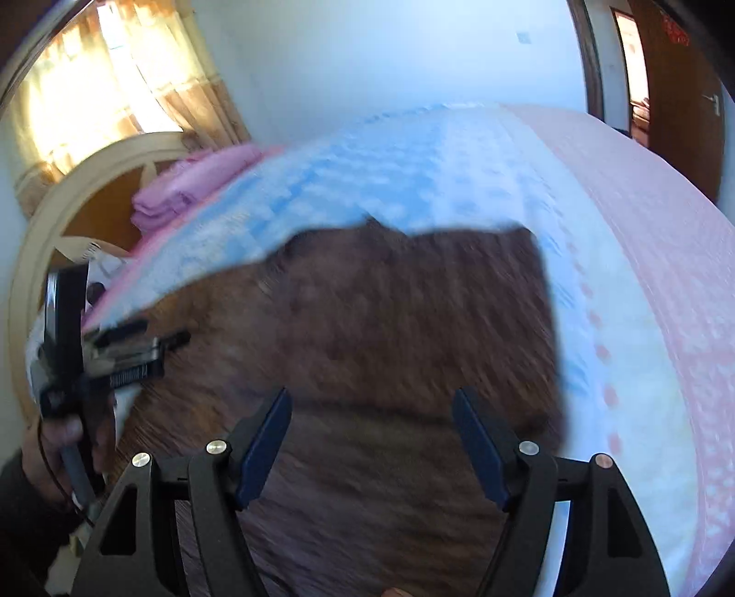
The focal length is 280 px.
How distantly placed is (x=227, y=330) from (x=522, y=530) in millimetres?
297

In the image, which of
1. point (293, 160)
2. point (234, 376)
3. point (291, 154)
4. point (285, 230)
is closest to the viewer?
point (234, 376)

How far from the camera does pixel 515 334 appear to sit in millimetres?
167

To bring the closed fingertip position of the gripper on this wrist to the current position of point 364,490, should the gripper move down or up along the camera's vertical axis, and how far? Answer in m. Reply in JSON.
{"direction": "down", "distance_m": 0.061}

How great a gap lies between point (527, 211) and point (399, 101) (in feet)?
6.089

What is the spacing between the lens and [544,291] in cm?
18.1

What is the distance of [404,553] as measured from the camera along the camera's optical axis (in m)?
0.105

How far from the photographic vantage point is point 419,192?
0.352m

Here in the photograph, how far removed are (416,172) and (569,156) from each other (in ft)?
0.974

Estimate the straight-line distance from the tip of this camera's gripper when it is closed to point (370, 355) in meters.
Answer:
0.065

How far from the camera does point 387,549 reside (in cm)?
10.9

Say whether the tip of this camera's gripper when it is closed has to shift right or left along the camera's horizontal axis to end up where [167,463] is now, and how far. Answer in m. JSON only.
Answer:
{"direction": "left", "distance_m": 0.062}

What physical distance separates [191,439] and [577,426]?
11.23 inches

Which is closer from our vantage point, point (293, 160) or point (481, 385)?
point (481, 385)

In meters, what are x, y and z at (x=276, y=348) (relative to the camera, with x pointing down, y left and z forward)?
(0.027, 0.078, 0.225)

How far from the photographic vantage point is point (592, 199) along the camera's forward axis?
25.4 cm

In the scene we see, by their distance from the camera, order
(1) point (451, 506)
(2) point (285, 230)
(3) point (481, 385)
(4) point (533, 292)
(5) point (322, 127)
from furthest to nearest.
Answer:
(5) point (322, 127), (2) point (285, 230), (4) point (533, 292), (3) point (481, 385), (1) point (451, 506)

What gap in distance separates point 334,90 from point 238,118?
0.707 meters

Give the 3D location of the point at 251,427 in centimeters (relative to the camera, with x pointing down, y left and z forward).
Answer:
(3.6, 3.8, 8.0)

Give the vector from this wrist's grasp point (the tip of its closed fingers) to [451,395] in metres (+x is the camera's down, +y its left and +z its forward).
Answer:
(0.011, -0.047, 0.028)

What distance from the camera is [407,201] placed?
34.2 cm

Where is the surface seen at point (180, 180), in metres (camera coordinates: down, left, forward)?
(-0.559, 0.782, 0.867)

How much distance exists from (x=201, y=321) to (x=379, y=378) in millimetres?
247

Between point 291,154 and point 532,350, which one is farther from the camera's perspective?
point 291,154

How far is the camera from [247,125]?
1482 millimetres

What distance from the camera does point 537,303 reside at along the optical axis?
0.574 ft

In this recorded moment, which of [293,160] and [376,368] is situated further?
[293,160]
